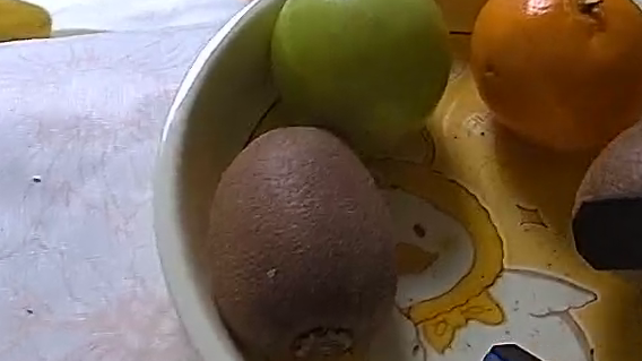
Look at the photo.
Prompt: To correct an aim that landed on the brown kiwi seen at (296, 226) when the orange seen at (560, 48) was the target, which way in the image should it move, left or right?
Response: right

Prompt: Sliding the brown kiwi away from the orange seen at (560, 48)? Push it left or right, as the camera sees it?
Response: left

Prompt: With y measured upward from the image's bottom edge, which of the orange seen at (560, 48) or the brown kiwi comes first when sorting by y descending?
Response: the orange

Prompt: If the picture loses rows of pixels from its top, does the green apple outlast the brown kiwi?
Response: no

